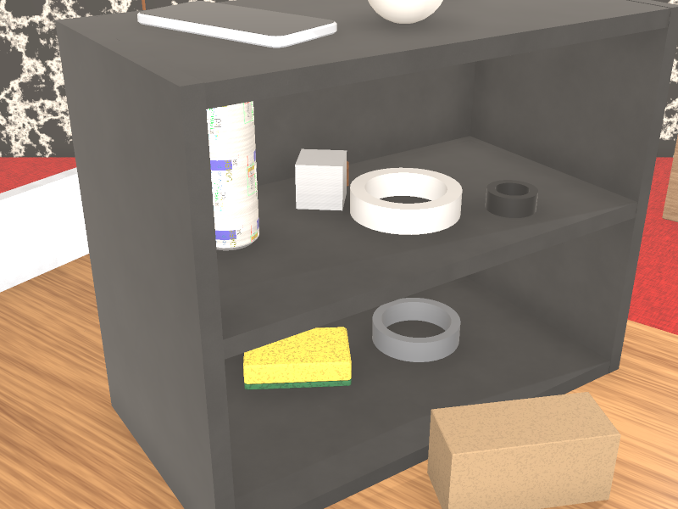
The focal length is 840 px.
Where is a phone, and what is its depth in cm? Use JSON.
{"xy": [238, 23], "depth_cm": 62.4}
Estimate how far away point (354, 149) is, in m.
0.895
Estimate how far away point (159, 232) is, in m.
0.590
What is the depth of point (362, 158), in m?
0.905
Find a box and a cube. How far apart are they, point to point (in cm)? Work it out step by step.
Box: pixel (522, 453), depth ≈ 68.1 cm
Cube: pixel (320, 179), depth ≈ 77.5 cm
Difference across the image ≈ 28.4 cm
Depth difference = 77.5 - 68.1 = 9.4 cm
Distance = √(difference across the image² + depth difference²) = √(28.4² + 9.4²) = 29.9 cm
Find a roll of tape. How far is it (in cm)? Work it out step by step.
Position in the image: (405, 214)
Opposite edges: (350, 201), (461, 201)
Size in pixels = 461 - 350 = 111 px
True size ≈ 10.0 cm
Distance = focal length · true size / size in pixels = 840 · 10.0 / 111 = 75.7 cm
